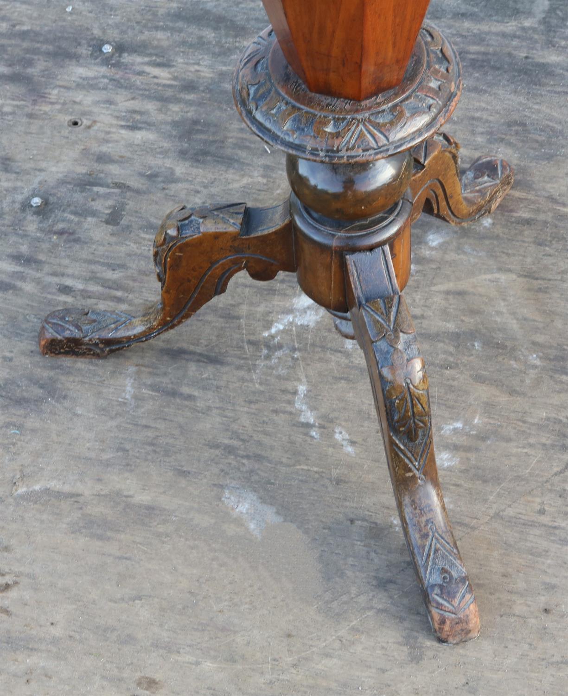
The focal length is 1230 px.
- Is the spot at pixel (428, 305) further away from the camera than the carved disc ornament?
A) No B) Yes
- B
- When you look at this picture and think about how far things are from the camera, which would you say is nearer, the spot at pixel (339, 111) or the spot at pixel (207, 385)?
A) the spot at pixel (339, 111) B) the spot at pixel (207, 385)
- A
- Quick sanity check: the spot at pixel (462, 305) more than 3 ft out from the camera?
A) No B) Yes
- B
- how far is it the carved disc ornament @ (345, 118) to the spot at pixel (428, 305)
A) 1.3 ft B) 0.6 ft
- A
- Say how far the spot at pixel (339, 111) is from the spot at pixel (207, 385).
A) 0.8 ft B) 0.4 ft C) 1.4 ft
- C
